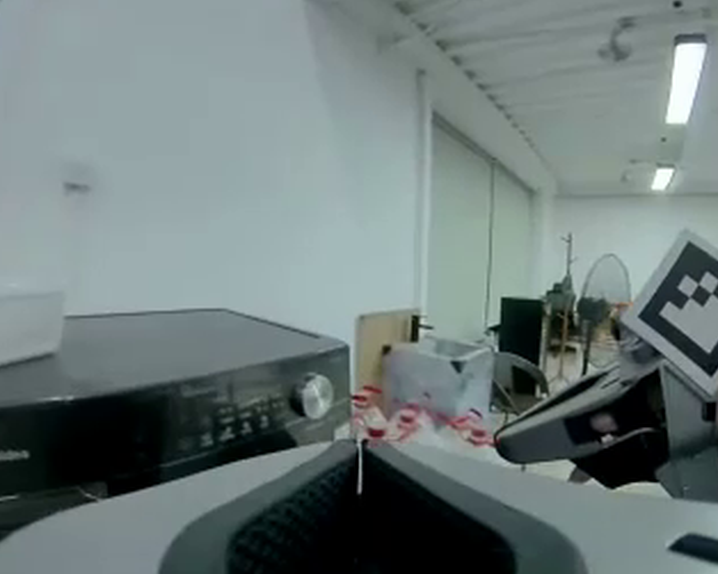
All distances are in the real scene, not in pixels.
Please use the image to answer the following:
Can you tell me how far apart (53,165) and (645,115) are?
4426mm

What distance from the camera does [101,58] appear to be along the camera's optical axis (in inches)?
34.40

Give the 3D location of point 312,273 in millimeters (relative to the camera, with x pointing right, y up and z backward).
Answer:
(-233, 67, -1693)

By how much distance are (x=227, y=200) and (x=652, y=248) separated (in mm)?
5721

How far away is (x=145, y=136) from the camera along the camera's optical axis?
1.045m

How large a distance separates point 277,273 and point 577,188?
5405 millimetres

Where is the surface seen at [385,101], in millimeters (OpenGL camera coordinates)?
(171, 1176, -2006)

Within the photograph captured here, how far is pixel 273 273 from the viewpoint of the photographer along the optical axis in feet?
4.999

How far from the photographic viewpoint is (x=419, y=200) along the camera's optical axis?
2343mm

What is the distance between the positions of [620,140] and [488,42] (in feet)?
7.987

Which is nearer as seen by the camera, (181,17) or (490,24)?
(181,17)

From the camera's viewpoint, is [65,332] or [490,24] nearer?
[65,332]

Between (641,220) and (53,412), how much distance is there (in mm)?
6236

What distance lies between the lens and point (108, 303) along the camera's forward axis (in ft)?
3.352

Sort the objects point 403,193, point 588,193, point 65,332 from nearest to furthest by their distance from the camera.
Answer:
point 65,332
point 403,193
point 588,193

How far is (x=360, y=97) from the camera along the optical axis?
1836 millimetres

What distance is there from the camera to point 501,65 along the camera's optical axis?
236.2 centimetres

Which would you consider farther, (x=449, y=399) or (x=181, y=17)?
(x=449, y=399)

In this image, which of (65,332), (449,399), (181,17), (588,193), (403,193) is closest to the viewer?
(65,332)

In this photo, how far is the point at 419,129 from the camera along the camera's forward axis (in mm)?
2318

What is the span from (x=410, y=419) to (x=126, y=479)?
3.704 ft

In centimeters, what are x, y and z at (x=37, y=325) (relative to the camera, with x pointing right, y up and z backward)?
(-42.4, -5.6, -35.4)

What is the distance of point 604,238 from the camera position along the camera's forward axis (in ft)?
15.363
